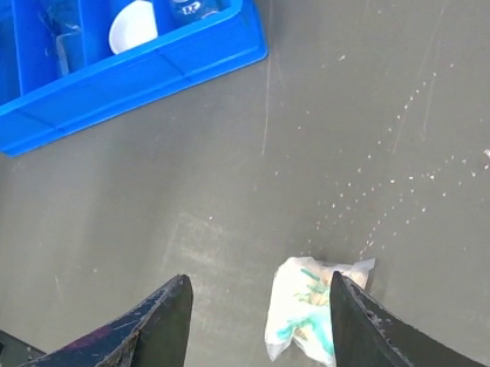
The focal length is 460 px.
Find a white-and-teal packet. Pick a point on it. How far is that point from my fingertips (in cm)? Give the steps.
Where the fingertips would meet: pixel (260, 284), depth ~ 14.9 cm
White-and-teal packet: pixel (310, 306), depth ~ 37.3 cm
Ahead = object depth - fingertip depth = 37.3 - 14.9 = 22.4 cm
Right of the fingertips ~ 3.5 cm
Down from the fingertips ~ 4.8 cm
Distance = sqrt(ahead**2 + right**2 + down**2) = sqrt(22.4**2 + 3.5**2 + 4.8**2) = 23.2 cm
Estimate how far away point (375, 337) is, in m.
0.093
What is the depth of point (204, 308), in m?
0.441
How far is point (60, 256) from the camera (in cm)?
50.3
